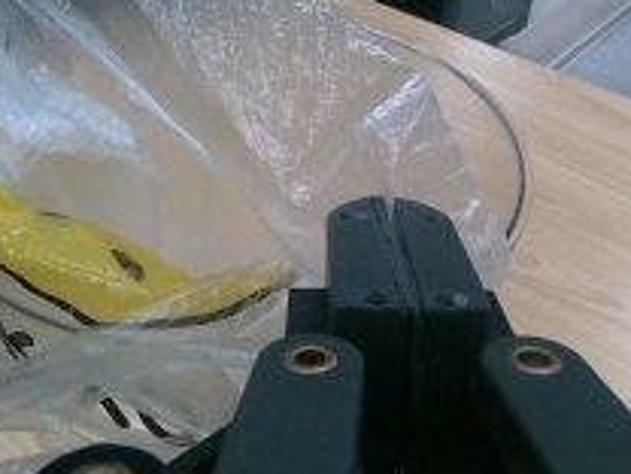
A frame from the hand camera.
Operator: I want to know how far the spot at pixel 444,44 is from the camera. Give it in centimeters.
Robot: I'd say 59.6 cm.
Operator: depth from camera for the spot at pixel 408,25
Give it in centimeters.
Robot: The spot at pixel 408,25 sits about 62.1 cm away.
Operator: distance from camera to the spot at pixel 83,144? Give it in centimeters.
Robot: 17.6 cm, roughly.
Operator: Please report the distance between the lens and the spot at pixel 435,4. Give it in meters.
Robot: The spot at pixel 435,4 sits about 1.527 m away.
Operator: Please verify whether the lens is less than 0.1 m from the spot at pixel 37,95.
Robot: Nope.
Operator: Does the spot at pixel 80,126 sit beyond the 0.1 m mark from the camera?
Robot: Yep.
